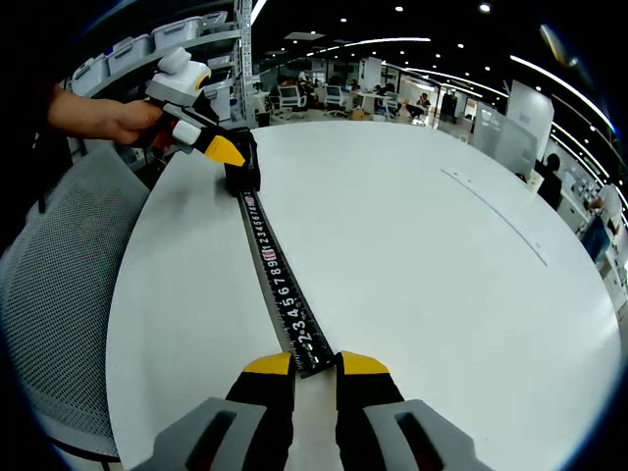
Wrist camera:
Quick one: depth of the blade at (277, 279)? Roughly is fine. Somewhere near 6 inches.
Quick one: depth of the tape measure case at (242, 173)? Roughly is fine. Somewhere near 10 inches.
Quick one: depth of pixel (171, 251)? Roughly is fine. Somewhere near 7 inches.
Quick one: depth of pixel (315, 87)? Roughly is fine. Somewhere near 146 inches.
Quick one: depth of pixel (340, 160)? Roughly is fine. Somewhere near 14 inches.
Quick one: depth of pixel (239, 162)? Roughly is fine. Somewhere near 8 inches.
